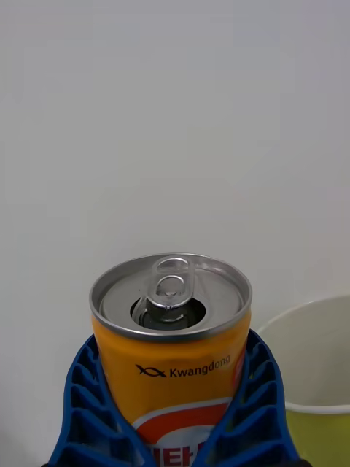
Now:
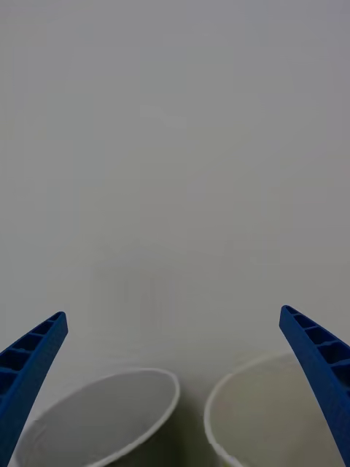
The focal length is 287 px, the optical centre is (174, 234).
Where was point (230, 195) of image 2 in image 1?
[234, 176]
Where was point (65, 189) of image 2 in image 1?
[70, 195]
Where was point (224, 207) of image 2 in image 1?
[229, 188]
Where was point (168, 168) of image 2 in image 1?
[169, 160]
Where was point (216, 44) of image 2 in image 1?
[197, 31]
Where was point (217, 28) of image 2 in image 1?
[195, 13]
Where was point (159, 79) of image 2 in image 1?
[145, 73]
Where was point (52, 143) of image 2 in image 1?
[48, 151]
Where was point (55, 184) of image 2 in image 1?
[58, 191]
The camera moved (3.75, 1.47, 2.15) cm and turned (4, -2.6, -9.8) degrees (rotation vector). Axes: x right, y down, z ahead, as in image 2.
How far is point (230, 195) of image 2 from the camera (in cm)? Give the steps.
Match in image 1: (234, 176)
Lens distortion: small
With the camera's turn undone = (234, 176) rotated by (-4, 2.6, 9.8) degrees = (254, 208)
Parallax in x = 254 - 230 = 24 px
Pixels from centre = 254 - 174 = 80 px
Depth = (focal length * move right - pixels from centre * move ahead) / parallax = (287 * 3.75 - 80 * 2.15) / 24 = (1076.25 - 172) / 24 = 904.25 / 24 = 37.7 cm
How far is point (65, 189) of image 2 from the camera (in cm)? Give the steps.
Match in image 1: (70, 195)
Lens distortion: small
With the camera's turn undone = (70, 195) rotated by (-4, 2.6, 9.8) degrees = (92, 200)
Parallax in x = 92 - 65 = 27 px
Pixels from centre = 92 - 174 = -82 px
Depth = (focal length * move right - pixels from centre * move ahead) / parallax = (287 * 3.75 - (-82) * 2.15) / 27 = (1076.25 - (-176.3)) / 27 = 1252.55 / 27 = 46.4 cm
